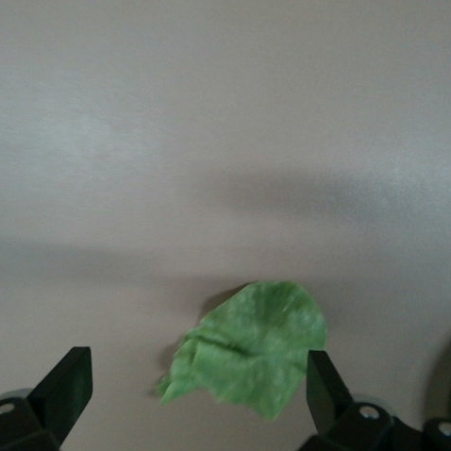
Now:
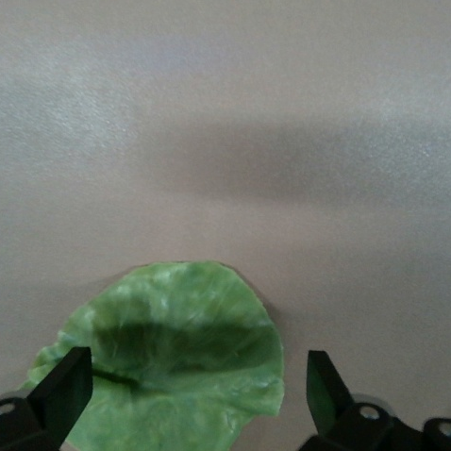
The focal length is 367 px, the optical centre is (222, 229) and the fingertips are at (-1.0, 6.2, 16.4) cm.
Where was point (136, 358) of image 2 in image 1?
[246, 335]
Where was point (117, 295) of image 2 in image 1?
[238, 300]
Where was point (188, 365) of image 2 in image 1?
[275, 339]
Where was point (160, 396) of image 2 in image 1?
[259, 357]
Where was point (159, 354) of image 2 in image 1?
[261, 330]
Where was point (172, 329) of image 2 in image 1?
[267, 318]
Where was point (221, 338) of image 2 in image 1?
[294, 324]
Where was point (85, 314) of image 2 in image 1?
[222, 308]
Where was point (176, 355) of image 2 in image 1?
[270, 331]
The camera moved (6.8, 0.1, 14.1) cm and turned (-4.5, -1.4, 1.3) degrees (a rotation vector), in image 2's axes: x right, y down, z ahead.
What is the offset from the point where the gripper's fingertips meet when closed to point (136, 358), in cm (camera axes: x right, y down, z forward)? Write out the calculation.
In image 1: (246, 335)
Lens distortion: small
Corrected for the turn = (246, 335) rotated by (4.5, 1.4, -1.3) degrees = (257, 304)
Parallax in x = 257 − 136 = 121 px
Pixels from centre = 257 − 222 = 35 px
Depth = (focal length × move right − pixels from centre × move ahead) ÷ parallax = (367 × 6.8 − 35 × 14.1) ÷ 121 = (2495.6 − 493.5) ÷ 121 = 2002.1 ÷ 121 = 16.5 cm
Right of the camera = (x − centre x) × depth ÷ focal length = (136 − 222) × 16.5 ÷ 367 = -3.9 cm
Down from the camera = (y − centre y) × depth ÷ focal length = (358 − 229) × 16.5 ÷ 367 = 5.8 cm
From the fingertips = (right, down, depth) − fingertips = (-3.9, 5.8, 16.5) − (-1.0, 6.2, 16.4) = (-2.9, -0.4, 0.1) cm
Between the fingers? maybe
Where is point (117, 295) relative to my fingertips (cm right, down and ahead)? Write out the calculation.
In image 1: (238, 300)
Lens distortion: small
Corrected for the turn = (238, 300) rotated by (4.5, 1.4, -1.3) degrees = (248, 270)
Parallax in x = 248 − 117 = 131 px
Pixels from centre = 248 − 222 = 26 px
Depth = (focal length × move right − pixels from centre × move ahead) ÷ parallax = (367 × 6.8 − 26 × 14.1) ÷ 131 = (2495.6 − 366.6) ÷ 131 = 2129 ÷ 131 = 16.3 cm
Right of the camera = (x − centre x) × depth ÷ focal length = (117 − 222) × 16.3 ÷ 367 = -4.7 cm
Down from the camera = (y − centre y) × depth ÷ focal length = (295 − 229) × 16.3 ÷ 367 = 2.9 cm
From the fingertips = (right, down, depth) − fingertips = (-4.7, 2.9, 16.3) − (-1.0, 6.2, 16.4) = (-3.7, -3.3, -0.1) cm
Between the fingers? no
